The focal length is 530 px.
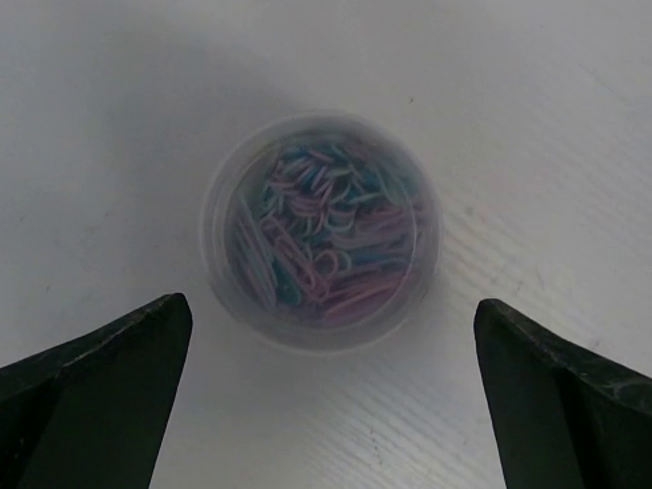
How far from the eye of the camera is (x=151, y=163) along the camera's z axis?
0.574 ft

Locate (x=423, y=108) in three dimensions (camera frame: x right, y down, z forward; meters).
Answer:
(0.032, -0.045, 0.173)

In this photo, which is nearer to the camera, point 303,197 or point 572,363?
point 572,363

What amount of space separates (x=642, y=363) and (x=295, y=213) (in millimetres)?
134

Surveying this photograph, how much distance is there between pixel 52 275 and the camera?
17.9 cm

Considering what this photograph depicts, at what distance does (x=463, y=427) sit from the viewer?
18.3 centimetres

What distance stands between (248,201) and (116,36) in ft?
0.226

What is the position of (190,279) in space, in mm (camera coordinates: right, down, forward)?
(-46, 12, 179)

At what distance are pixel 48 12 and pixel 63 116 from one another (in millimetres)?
33

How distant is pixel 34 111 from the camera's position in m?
0.174

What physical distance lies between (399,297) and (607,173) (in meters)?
0.083

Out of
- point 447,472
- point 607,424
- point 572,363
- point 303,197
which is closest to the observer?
point 607,424

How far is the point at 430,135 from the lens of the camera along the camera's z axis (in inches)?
6.83

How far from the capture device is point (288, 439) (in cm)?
18.4

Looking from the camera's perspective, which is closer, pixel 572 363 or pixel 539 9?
pixel 572 363

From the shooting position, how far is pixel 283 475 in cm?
18.5

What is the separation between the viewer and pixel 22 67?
0.172 m

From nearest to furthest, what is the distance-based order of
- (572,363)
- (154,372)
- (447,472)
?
(572,363), (154,372), (447,472)

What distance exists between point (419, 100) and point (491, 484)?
0.453ft

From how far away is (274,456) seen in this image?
18.4 cm

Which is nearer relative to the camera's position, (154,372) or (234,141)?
(154,372)

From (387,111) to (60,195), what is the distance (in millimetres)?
112

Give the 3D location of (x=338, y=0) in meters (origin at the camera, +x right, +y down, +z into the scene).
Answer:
(0.004, -0.079, 0.170)
